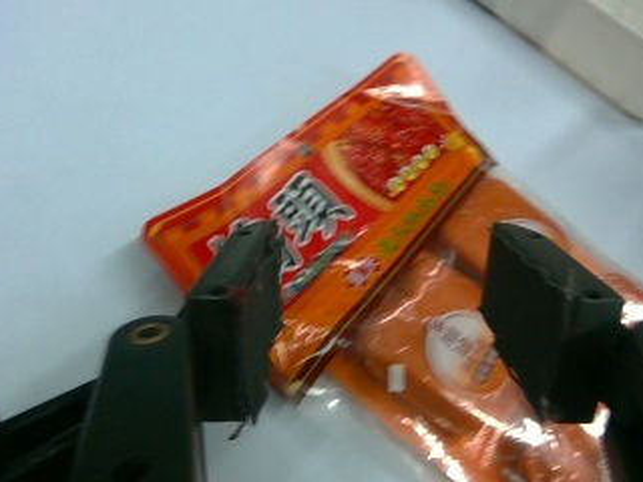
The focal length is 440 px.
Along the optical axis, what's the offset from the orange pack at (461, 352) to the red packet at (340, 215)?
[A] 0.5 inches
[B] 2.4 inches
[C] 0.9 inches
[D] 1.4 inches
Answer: D
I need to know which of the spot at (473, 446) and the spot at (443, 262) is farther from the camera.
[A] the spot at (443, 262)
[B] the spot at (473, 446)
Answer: A
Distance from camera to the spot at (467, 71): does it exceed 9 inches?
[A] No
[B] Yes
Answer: B
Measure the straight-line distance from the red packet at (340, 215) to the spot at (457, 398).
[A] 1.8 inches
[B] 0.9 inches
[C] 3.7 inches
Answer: C
